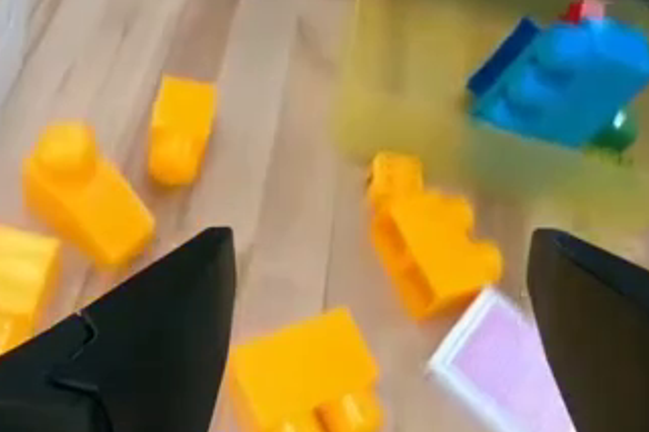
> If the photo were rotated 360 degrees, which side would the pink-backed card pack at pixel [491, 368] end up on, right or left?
Right.
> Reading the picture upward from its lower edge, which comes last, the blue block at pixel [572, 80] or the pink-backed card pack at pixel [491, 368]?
The blue block.
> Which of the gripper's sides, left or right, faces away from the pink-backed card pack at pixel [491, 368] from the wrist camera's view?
Left.
